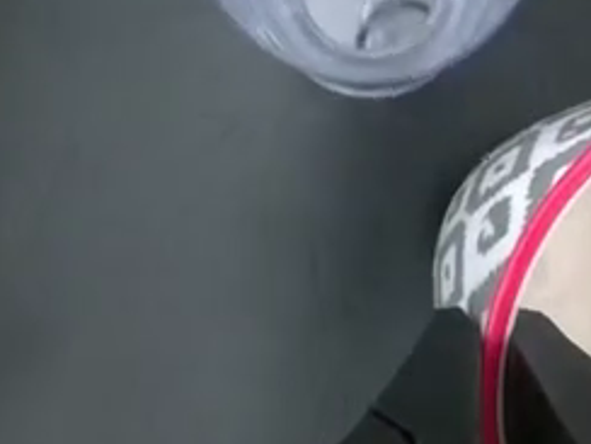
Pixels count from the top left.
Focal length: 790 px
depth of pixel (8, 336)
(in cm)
around 26.1 centimeters
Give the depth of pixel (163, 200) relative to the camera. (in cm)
around 25.4 centimeters
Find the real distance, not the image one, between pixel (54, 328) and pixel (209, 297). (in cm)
around 4.9 centimeters
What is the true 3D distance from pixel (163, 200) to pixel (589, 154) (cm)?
around 17.0 centimeters
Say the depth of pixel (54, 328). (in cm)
around 26.0 centimeters
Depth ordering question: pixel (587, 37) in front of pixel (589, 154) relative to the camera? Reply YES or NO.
NO
